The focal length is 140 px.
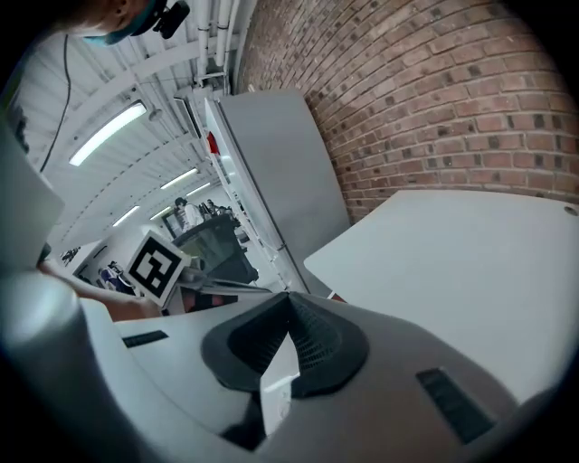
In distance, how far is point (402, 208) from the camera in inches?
16.32

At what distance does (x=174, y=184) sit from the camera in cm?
337.5

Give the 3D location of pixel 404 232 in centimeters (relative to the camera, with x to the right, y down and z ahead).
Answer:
(31.3, 0.8, 30.9)

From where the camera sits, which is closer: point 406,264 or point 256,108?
point 406,264

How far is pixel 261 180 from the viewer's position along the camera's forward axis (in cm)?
61.7

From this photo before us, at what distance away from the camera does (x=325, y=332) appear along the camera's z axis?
6.4cm

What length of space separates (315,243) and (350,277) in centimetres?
52.2

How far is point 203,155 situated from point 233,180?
13.130 ft

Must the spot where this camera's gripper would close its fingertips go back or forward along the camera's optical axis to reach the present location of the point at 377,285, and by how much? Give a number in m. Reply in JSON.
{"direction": "forward", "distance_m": 0.120}

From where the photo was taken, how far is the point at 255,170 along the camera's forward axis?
1.956 ft

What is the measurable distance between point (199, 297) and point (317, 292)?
851 millimetres

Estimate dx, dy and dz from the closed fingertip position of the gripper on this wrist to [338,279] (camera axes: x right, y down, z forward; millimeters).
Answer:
(117, 59, 180)

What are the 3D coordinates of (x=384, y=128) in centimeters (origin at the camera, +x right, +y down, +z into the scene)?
(42.2, -45.3, 46.0)

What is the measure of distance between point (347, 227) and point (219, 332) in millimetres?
959

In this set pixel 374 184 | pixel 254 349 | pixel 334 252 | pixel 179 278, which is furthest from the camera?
pixel 374 184

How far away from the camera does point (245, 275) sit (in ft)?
3.353

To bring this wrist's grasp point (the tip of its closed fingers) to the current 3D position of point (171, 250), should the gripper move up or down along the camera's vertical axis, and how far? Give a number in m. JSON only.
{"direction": "up", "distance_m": 0.029}

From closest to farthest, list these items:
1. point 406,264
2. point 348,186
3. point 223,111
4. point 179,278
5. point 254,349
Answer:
1. point 254,349
2. point 179,278
3. point 406,264
4. point 223,111
5. point 348,186

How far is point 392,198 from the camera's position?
0.519 meters

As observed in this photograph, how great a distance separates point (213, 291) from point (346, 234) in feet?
1.351

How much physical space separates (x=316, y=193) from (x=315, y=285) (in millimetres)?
572

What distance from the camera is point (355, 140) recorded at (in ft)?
2.026

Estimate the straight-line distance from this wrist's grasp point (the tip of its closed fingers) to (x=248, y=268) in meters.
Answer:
1.027

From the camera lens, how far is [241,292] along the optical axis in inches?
6.50

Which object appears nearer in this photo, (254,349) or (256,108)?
(254,349)

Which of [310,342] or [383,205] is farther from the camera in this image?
[383,205]

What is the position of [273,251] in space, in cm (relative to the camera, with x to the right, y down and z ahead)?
(-9.4, 12.9, 79.2)
